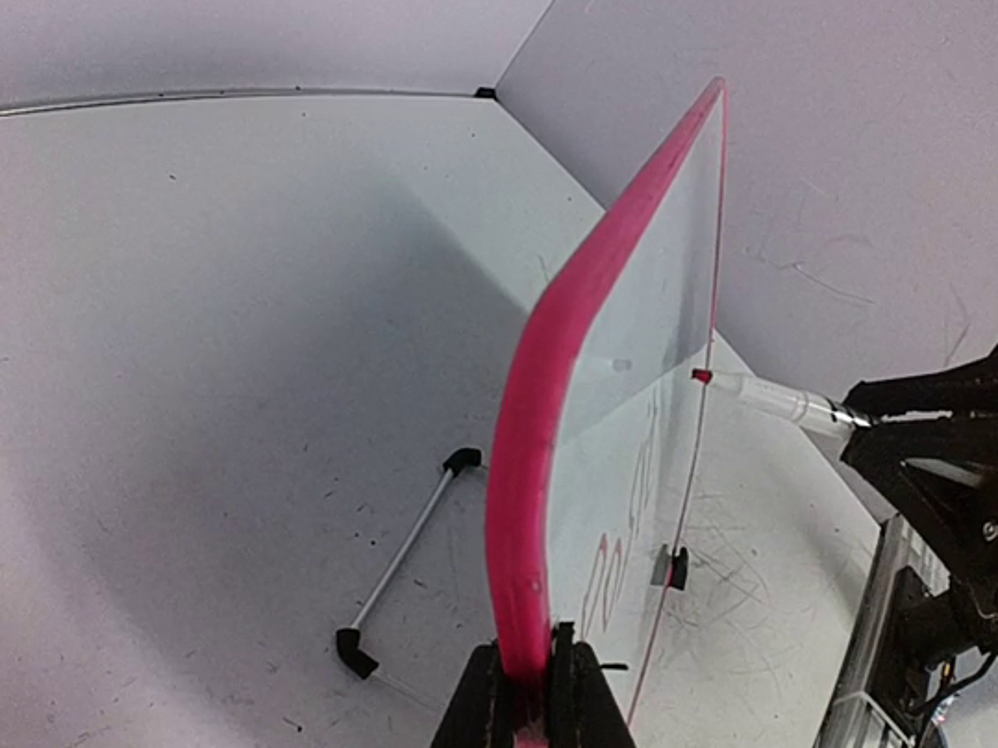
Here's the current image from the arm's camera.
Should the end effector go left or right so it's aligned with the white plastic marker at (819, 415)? right
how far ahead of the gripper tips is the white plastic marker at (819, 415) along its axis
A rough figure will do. ~3 inches
